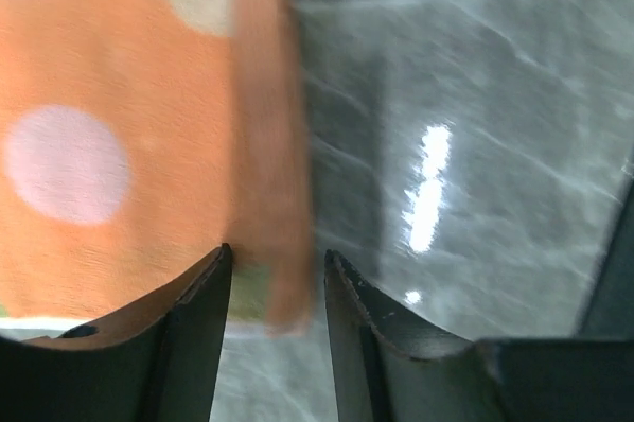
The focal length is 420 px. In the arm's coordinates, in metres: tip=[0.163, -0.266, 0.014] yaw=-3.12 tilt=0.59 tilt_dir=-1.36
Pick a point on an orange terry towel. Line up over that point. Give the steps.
Orange terry towel: pixel (133, 138)
Spot straight below the gripper: (276, 258)
Error right in the image ~ -0.049 m
Error up in the image ~ 0.043 m
Image right, in the arm's axes = (cos(yaw), sin(yaw)) = (cos(-3.12), sin(-3.12)) = (-1.000, -0.022)
Image up, in the arm's axes = (-sin(yaw), cos(yaw)) = (0.022, -1.000)
Move = error right * image right + error up * image up = -0.049 * (-1.000, -0.022) + 0.043 * (0.022, -1.000) = (0.050, -0.042) m
Goal = tip + move = (0.163, -0.266) + (0.050, -0.042) = (0.213, -0.308) m
Distance to move = sqrt(0.050**2 + (-0.042)**2) = 0.065 m
Lined up before moving (within 0.02 m)? 0.065 >= 0.02, so no
